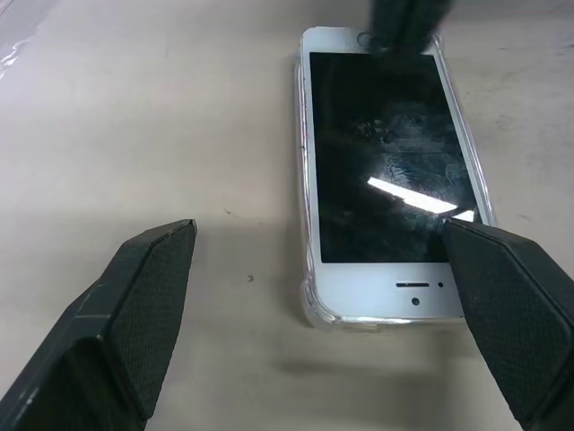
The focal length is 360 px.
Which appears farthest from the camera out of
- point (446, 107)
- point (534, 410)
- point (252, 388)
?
point (446, 107)

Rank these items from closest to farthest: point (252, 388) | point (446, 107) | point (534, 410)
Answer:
point (534, 410) < point (252, 388) < point (446, 107)

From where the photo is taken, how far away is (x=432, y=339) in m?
0.094

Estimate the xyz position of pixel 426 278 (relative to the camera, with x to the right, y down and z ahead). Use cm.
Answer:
(3.8, 1.7, 9.6)

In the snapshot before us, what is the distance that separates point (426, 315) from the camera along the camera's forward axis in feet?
0.299

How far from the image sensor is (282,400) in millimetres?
89

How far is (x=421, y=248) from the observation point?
101mm

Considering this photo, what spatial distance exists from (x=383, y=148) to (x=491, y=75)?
2.34 inches

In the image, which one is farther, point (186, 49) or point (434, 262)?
point (186, 49)

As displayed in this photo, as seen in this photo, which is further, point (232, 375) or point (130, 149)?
point (130, 149)

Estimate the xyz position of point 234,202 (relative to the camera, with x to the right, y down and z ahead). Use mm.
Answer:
(-17, -5, 116)

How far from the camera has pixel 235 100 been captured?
136mm

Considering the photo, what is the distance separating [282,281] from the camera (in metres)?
0.103

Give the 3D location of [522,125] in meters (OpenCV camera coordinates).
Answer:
(0.084, -0.032, 0.124)

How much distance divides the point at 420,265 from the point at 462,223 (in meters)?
0.016

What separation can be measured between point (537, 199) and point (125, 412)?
0.125 meters

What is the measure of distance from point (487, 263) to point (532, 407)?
28 mm

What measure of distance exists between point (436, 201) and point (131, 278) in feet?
0.288

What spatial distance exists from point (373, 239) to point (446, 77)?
2.91 inches

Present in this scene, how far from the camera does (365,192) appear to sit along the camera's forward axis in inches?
4.31

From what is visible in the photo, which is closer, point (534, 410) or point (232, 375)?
point (534, 410)

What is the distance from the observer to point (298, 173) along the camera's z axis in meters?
0.119

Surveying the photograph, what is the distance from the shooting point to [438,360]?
0.092m
